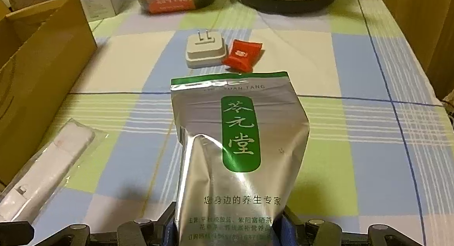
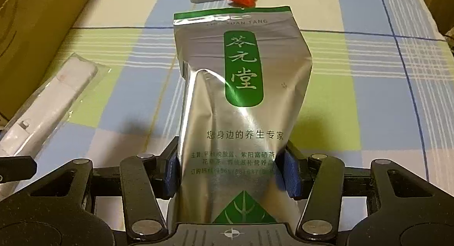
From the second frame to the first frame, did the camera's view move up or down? up
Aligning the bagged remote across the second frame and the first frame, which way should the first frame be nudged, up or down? up
